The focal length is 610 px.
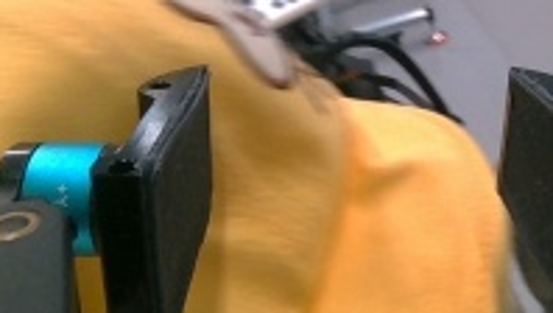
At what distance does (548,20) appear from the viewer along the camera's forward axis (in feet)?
6.687

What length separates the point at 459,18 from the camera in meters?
2.257

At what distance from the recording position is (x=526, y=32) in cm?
202.9

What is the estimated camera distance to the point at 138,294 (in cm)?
7.9

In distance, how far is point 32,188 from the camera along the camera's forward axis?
0.265 ft

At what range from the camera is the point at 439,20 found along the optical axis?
228.5cm

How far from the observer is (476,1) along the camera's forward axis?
233.1 cm
